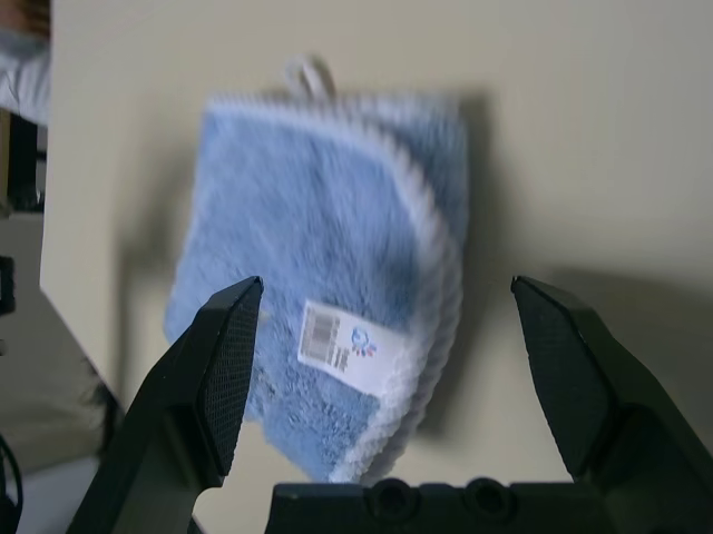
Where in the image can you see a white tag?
(340, 338)

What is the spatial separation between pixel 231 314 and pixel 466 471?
0.406ft

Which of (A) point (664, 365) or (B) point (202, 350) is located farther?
(A) point (664, 365)

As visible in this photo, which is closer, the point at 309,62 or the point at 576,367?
the point at 576,367

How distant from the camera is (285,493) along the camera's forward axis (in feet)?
0.200

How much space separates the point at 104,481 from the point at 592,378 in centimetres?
8.7

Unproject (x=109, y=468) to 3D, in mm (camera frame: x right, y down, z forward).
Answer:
(-37, 31, 66)

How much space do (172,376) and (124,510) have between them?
0.086 feet

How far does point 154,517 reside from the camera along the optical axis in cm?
7.1

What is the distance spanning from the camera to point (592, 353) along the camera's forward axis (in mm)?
87

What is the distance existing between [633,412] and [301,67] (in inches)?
8.09

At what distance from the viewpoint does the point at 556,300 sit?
105 mm

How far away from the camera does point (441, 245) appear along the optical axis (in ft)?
0.477

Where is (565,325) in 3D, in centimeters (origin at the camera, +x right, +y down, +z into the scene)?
(4.8, 1.3, 9.8)

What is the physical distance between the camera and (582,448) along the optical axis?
0.087 metres

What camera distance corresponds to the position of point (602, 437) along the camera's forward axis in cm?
8.1

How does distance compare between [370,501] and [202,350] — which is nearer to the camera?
[370,501]

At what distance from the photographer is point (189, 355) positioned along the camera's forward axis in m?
0.090
